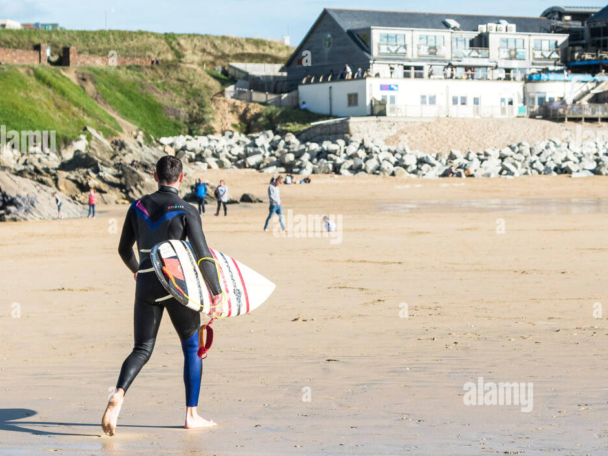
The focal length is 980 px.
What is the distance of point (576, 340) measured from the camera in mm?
10163

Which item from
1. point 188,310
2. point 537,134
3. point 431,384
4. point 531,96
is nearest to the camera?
point 188,310

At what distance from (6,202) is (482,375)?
25.1 metres

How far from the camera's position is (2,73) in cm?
6103

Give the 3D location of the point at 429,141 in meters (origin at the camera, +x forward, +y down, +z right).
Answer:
(55.89, -4.88, 7.14)

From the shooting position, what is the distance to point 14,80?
2393 inches

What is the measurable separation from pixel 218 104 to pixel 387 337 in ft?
196

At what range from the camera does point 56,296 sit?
1447cm

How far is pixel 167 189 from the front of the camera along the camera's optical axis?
279 inches

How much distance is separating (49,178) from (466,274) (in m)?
24.1

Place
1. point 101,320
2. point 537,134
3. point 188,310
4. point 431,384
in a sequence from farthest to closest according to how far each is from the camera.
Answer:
point 537,134
point 101,320
point 431,384
point 188,310

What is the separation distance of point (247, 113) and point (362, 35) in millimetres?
9460

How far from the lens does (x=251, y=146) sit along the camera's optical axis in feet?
190

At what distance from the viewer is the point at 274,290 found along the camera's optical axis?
14.9 meters

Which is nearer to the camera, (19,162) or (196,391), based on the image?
(196,391)

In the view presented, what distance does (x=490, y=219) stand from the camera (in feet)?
91.4

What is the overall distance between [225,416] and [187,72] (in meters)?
68.5

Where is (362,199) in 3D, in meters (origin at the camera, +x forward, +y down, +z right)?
(37.26, -1.09, 2.20)

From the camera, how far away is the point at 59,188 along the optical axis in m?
36.2

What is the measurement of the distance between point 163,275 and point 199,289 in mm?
298

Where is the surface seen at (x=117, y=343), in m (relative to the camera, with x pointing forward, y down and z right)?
(10.65, 1.26, -2.02)

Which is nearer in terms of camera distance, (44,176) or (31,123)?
(44,176)

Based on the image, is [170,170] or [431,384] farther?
[431,384]
